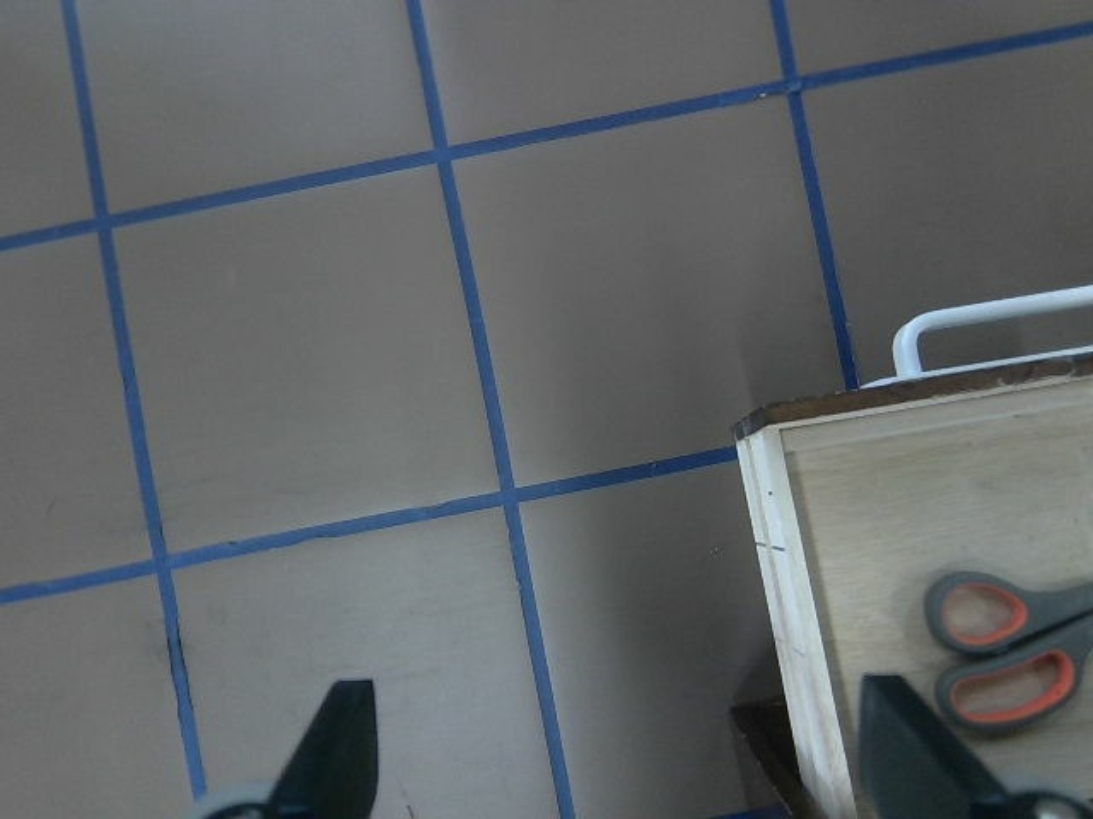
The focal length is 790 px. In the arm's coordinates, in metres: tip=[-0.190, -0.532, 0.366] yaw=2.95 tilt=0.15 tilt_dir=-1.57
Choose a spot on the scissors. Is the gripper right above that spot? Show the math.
Scissors: at (1027, 638)
Spot straight below the gripper: (586, 519)
Offset right in the image ≈ 0.220 m
Offset up in the image ≈ -0.049 m
Image right, in the arm's axes = (cos(yaw), sin(yaw)) = (cos(2.95), sin(2.95)) = (-0.982, 0.190)
Image up, in the arm's axes = (-sin(yaw), cos(yaw)) = (-0.190, -0.982)
Move = offset right × image right + offset up × image up = 0.220 × (-0.982, 0.190) + (-0.049) × (-0.190, -0.982) = (-0.207, 0.090) m
New position = tip + move = (-0.190, -0.532) + (-0.207, 0.090) = (-0.397, -0.442) m
Length of the move = √((-0.207)² + 0.090²) = 0.226 m
Lined up (within 0.02 m)? 0.226 ≥ 0.02, so no
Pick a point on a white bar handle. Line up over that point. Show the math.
White bar handle: at (1027, 306)
Spot straight below the gripper: (586, 519)
Offset right in the image ≈ 0.218 m
Offset up in the image ≈ 0.118 m
Image right, in the arm's axes = (cos(yaw), sin(yaw)) = (cos(2.95), sin(2.95)) = (-0.982, 0.190)
Image up, in the arm's axes = (-sin(yaw), cos(yaw)) = (-0.190, -0.982)
Move = offset right × image right + offset up × image up = 0.218 × (-0.982, 0.190) + 0.118 × (-0.190, -0.982) = (-0.236, -0.074) m
New position = tip + move = (-0.190, -0.532) + (-0.236, -0.074) = (-0.426, -0.606) m
Length of the move = √((-0.236)² + (-0.074)²) = 0.247 m
Lined up already (within 0.02 m)? 0.247 ≥ 0.02, so no
